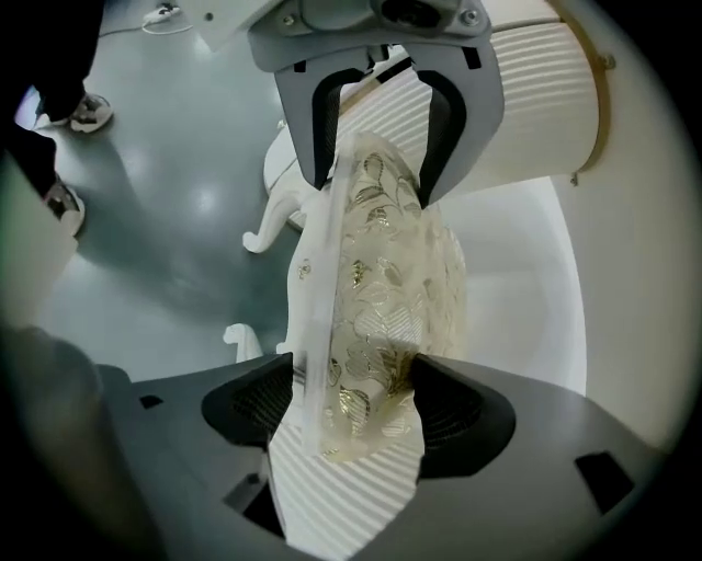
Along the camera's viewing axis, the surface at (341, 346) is 3.2in out.
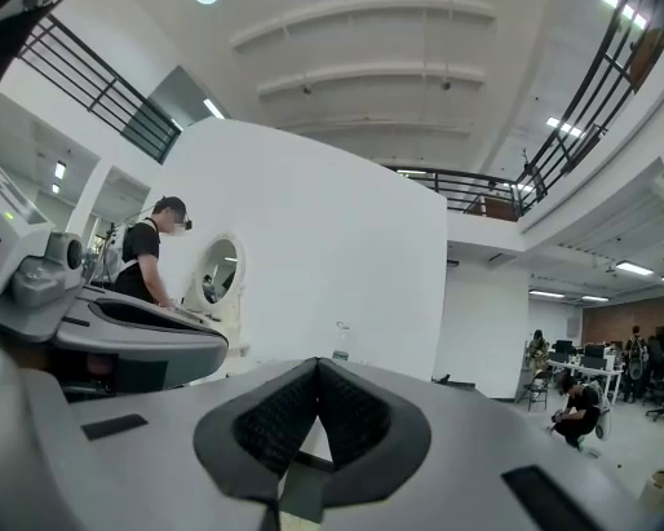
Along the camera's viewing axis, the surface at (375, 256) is 48.2in out.
